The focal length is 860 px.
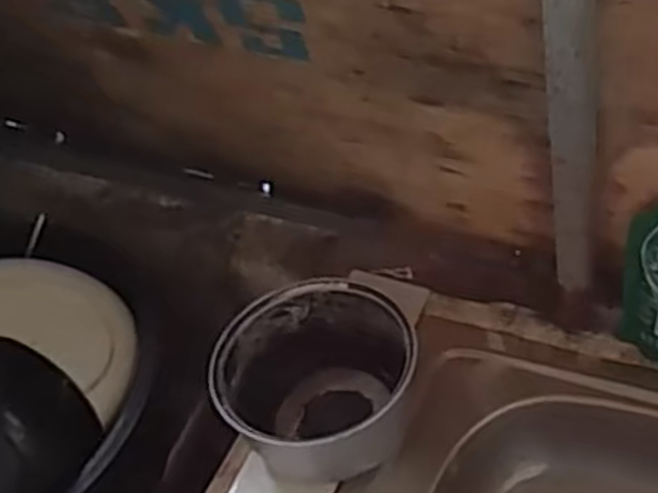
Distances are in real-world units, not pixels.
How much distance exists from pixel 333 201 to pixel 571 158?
1.203 ft

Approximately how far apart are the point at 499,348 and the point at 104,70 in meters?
0.52

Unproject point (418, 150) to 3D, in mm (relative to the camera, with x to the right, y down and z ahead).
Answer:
(92, -96, 871)

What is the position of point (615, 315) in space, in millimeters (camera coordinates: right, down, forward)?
(288, 70, 833)

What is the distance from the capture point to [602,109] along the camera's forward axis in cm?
68.4

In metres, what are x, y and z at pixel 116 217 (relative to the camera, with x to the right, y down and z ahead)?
(-0.238, -0.033, 1.078)

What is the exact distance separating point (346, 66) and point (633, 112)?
264 mm

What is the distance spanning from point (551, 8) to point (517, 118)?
0.581 feet

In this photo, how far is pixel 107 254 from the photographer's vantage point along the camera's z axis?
107.6 centimetres

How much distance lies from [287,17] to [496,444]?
43.4 cm

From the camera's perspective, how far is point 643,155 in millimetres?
697

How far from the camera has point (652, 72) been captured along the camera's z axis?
62.9 centimetres

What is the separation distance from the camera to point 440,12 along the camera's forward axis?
68.9 centimetres

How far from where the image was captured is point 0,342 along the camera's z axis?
871 millimetres

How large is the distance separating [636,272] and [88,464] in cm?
53.7

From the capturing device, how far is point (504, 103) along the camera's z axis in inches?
29.18

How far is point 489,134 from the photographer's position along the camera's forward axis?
78.5 centimetres

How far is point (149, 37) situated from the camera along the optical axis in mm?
915
